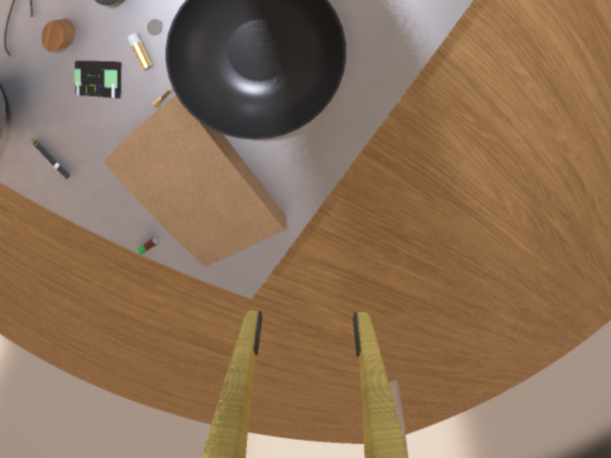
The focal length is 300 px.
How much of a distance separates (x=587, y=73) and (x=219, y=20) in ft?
4.712

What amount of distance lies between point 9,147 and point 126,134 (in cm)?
30.2

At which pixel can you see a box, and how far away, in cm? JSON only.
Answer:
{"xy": [195, 185], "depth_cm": 39.2}

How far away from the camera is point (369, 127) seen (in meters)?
0.376

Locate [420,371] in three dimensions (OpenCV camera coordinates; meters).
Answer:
(1.005, 1.249, 2.319)

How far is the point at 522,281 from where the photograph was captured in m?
1.566

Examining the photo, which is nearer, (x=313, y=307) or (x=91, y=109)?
(x=91, y=109)

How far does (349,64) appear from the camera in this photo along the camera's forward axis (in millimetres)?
324

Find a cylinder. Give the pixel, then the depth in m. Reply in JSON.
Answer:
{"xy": [58, 34], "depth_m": 0.243}

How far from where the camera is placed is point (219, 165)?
37.4 cm

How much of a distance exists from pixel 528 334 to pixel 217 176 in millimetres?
2846

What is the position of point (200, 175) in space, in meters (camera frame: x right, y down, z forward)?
(-0.140, -0.071, 0.382)

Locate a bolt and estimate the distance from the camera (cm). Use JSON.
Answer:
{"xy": [161, 98], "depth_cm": 33.8}

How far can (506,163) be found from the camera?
106.6 cm

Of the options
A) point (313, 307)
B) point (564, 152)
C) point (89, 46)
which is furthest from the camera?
point (313, 307)

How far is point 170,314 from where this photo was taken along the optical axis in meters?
1.757

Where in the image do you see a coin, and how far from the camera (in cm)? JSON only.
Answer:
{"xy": [155, 27], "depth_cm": 28.2}

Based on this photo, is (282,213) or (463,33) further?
(463,33)

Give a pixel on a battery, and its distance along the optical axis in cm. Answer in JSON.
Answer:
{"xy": [139, 50], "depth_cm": 28.9}

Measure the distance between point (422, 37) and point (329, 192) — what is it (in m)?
0.254

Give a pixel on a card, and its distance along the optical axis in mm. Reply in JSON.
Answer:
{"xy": [98, 78], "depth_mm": 316}

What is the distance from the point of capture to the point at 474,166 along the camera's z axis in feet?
3.563

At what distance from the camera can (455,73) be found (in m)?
0.856
